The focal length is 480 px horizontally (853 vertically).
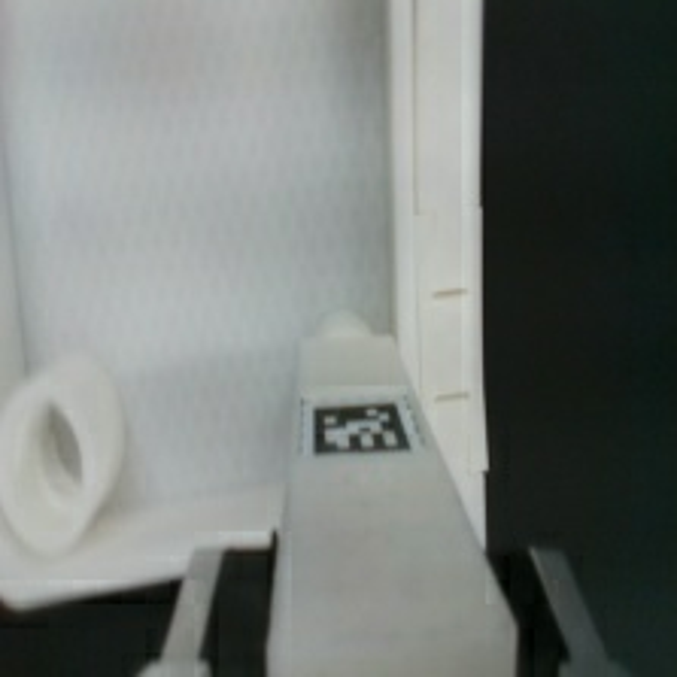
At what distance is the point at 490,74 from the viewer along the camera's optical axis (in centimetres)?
17.8

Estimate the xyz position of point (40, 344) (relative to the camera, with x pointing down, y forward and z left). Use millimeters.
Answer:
(1, 185, 113)

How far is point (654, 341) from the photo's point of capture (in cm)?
18.9

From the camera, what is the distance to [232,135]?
178 mm

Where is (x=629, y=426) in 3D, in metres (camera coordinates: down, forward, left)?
(0.020, 0.192, -0.117)

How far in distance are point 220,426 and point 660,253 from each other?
176 millimetres

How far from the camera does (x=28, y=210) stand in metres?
0.179

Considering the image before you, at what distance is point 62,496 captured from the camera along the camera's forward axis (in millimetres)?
180

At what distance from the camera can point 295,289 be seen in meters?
0.185

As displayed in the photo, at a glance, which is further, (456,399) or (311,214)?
(311,214)

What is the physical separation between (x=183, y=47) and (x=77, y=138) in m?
0.044

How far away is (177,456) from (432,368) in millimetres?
102

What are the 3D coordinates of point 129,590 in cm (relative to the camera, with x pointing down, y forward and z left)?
(5.8, 19.8, 8.5)

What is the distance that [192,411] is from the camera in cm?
18.9

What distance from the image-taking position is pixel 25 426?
16.7 centimetres

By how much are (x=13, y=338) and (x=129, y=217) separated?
1.93 inches

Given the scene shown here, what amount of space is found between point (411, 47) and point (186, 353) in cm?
10.5

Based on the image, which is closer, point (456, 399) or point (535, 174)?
point (456, 399)

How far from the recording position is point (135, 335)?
186 millimetres

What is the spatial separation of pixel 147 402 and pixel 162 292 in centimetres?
2.5

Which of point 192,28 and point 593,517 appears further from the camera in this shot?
point 593,517
